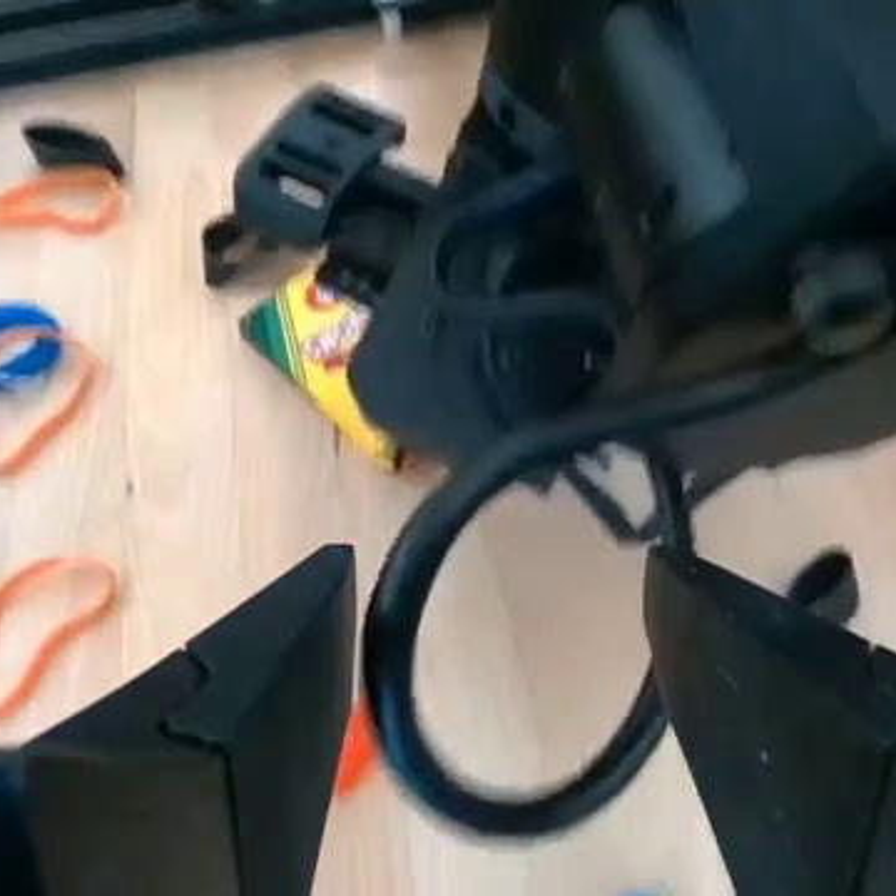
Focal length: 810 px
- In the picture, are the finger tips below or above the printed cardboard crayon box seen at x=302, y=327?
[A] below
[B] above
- A
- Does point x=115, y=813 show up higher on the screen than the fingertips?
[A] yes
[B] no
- B
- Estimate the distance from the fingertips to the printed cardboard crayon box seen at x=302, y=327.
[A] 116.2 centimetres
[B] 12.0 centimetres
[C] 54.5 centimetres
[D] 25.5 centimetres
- D
